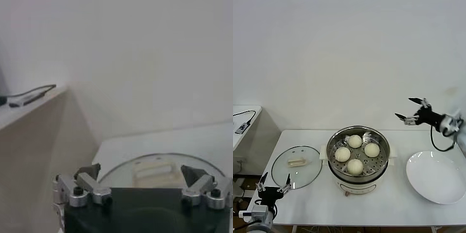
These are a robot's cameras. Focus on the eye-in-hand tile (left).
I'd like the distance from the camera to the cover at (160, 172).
413 mm or so.
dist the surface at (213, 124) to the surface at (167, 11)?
roughly 360 mm
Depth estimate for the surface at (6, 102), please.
About 532 mm.
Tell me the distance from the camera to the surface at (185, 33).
It's about 564 mm away.
